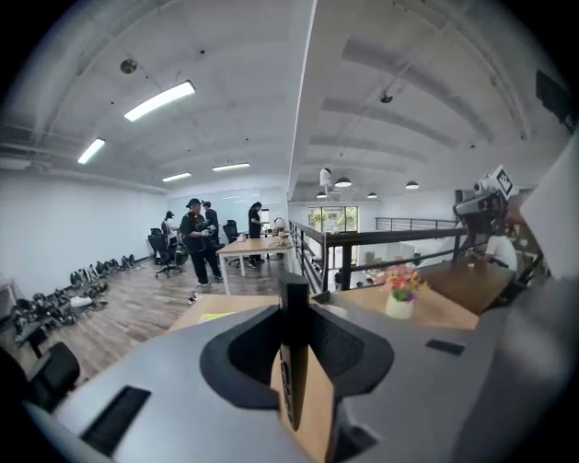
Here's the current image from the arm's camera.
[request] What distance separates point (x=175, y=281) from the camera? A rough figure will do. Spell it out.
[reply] two hundred thirty-two centimetres
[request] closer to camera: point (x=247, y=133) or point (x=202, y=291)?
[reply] point (x=202, y=291)
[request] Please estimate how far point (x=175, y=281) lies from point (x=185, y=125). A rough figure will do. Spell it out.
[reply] three hundred seventy-eight centimetres
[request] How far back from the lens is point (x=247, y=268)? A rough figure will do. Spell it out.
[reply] three hundred sixteen centimetres
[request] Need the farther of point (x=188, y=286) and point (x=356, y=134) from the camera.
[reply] point (x=356, y=134)
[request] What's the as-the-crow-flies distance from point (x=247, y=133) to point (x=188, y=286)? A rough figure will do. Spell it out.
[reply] four hundred twenty-two centimetres
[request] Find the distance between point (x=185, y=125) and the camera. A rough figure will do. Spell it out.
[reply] two hundred fifty-seven centimetres
